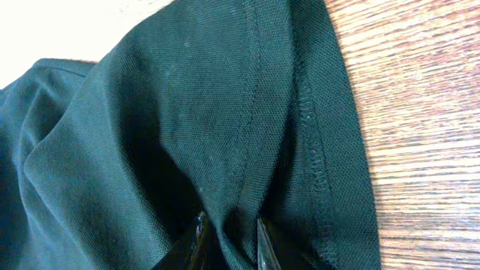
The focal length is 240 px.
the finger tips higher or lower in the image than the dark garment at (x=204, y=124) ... Lower
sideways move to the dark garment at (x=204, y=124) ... Left: 0.015 m
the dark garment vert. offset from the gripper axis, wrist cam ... Up: 0.029 m
